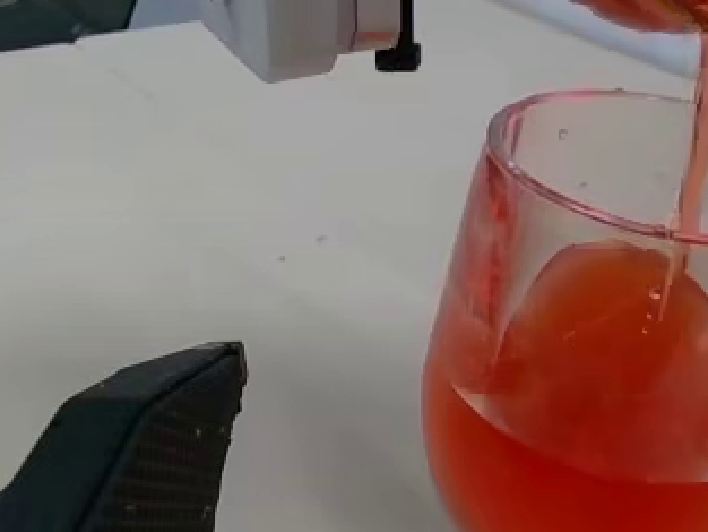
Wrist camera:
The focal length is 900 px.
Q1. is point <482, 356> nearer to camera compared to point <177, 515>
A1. no

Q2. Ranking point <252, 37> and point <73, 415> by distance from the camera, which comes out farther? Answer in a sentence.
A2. Point <252, 37> lies farther out.

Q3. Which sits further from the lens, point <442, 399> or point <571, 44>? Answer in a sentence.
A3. Point <571, 44>, it's more distant.

